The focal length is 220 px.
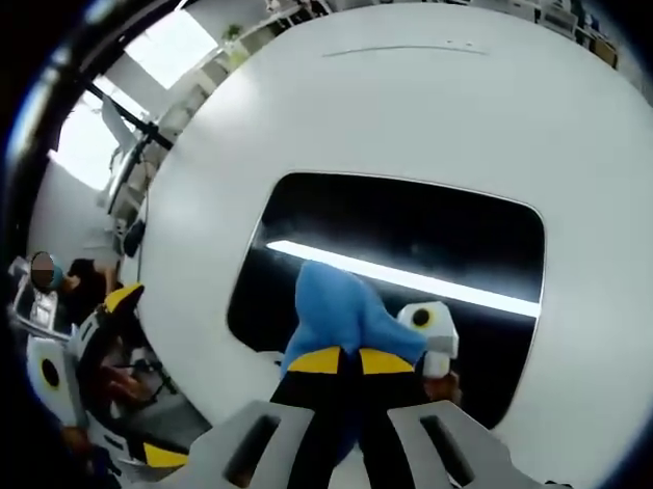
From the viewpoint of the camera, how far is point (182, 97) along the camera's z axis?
288.1 cm

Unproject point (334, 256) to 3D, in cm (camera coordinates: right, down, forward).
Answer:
(0.5, 0.9, 15.4)

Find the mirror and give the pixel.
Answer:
(411,229)

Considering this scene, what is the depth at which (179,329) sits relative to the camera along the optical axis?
21.4 cm

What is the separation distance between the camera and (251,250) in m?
0.191

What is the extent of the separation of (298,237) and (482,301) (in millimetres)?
139

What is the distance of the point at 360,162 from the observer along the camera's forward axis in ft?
0.587

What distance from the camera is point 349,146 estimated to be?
19.0cm

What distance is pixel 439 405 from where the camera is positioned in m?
0.052

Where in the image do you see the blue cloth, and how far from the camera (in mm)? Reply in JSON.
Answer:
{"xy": [338, 307], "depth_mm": 114}

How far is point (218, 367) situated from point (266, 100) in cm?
39.0

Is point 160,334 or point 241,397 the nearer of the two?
point 241,397

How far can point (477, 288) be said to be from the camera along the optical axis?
0.108 meters

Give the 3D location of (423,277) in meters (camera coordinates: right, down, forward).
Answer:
(0.060, 0.020, 0.124)

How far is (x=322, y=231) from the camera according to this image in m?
0.165

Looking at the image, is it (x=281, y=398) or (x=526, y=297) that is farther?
(x=526, y=297)

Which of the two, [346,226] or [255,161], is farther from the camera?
[255,161]

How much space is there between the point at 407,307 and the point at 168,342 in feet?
0.973

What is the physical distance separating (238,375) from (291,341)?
91 millimetres
